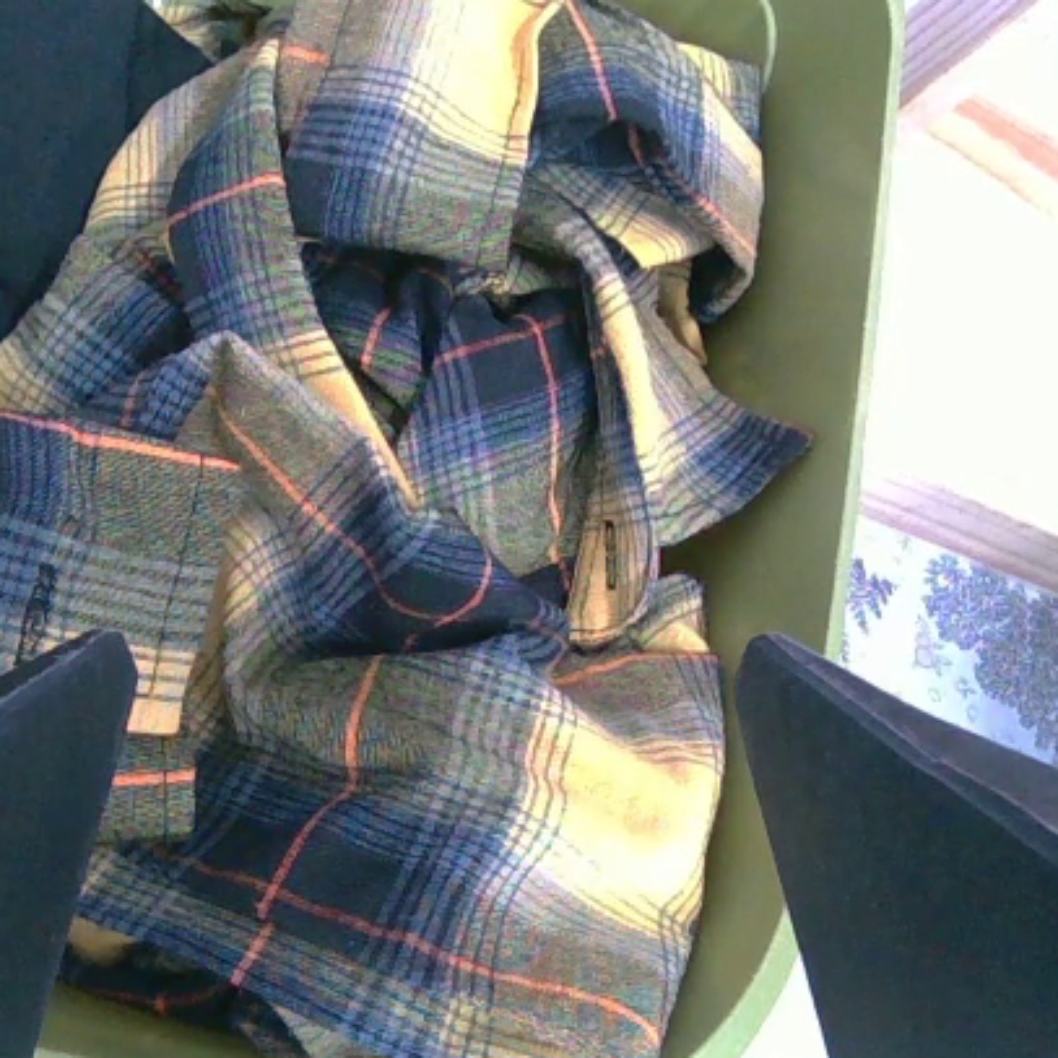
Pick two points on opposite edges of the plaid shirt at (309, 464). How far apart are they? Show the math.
Physical span ≈ 23.6 cm
Edges: (102, 187), (683, 963)
Apparent span = √((683 − 102)² + (963 − 187)²) = 969 px
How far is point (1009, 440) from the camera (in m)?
0.52
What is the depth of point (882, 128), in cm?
29.0
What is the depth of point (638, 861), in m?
0.21
